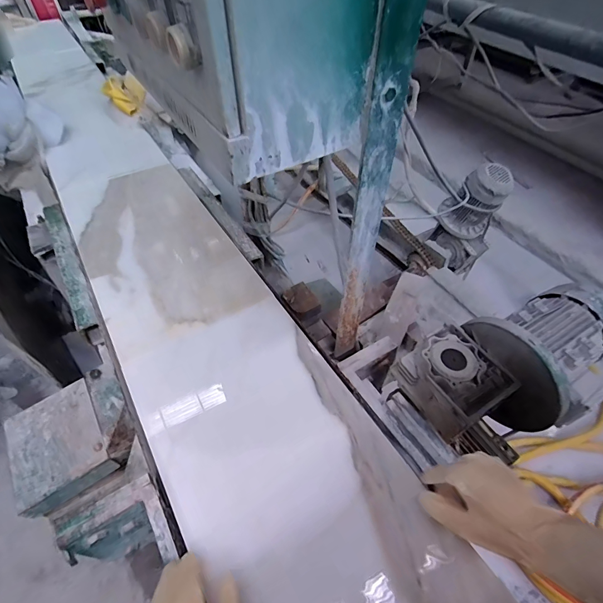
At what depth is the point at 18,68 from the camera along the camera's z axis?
1.508 metres

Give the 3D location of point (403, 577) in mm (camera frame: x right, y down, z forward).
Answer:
(124, 335, 437)

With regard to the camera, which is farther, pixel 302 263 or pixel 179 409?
pixel 302 263

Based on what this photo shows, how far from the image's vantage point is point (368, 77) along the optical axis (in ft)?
1.119

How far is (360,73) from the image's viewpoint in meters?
0.335

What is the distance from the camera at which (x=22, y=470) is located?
35.02 inches

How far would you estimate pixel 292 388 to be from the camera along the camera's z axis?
606mm

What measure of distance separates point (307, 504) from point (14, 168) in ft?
4.203

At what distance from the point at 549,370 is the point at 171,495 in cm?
56.1

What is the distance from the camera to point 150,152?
3.507 feet

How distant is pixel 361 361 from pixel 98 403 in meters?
0.717

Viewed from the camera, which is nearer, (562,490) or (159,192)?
(159,192)

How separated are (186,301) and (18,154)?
0.797 m

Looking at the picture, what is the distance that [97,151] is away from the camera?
1.091 m

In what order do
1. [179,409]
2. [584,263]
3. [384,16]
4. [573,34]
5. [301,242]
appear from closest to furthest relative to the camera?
[384,16] < [179,409] < [573,34] < [301,242] < [584,263]

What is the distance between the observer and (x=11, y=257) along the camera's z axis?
1373 mm

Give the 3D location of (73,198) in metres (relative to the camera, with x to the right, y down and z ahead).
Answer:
(-0.596, -0.271, 0.945)

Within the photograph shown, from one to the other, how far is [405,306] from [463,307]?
0.350 m

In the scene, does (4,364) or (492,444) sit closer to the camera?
(492,444)

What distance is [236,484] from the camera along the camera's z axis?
1.675ft

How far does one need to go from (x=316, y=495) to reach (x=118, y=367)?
1.302 feet

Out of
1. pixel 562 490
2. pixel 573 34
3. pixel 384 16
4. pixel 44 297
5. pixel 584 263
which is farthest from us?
pixel 584 263

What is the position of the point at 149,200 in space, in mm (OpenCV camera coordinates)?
(-396, -263, 937)
